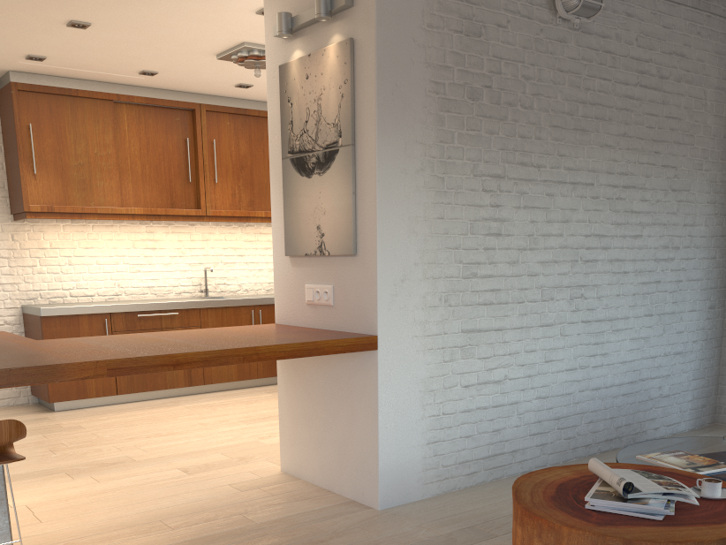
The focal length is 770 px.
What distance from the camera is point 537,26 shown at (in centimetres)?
450

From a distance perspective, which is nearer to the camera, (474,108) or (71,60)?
(474,108)

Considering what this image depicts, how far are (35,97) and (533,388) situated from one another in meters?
4.83

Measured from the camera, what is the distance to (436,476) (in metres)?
4.13

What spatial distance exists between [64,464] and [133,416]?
1.55 meters

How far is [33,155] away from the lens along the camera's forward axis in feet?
22.1

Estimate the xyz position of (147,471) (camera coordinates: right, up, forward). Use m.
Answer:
(-1.36, -1.23, 4.70)

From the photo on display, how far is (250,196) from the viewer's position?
802cm

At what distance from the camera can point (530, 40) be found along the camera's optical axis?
4.47 m

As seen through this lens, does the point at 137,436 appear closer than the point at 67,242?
Yes

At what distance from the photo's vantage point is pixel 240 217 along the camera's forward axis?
794 cm

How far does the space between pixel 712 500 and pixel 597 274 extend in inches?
95.6

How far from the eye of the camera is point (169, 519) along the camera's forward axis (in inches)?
148

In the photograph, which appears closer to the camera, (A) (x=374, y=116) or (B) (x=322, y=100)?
(A) (x=374, y=116)

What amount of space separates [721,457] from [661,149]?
250 cm

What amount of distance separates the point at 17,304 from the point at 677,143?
18.3 feet

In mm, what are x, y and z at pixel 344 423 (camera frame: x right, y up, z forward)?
(-99, -809, 4108)

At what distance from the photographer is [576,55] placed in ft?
15.4

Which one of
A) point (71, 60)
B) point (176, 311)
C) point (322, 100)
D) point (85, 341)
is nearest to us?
point (85, 341)

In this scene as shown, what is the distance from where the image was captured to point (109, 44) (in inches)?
235

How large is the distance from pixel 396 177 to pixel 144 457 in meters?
2.60

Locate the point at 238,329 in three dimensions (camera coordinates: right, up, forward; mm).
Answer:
(-698, -314, 4324)

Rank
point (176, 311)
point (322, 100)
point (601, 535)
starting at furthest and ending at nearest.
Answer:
point (176, 311) > point (322, 100) > point (601, 535)
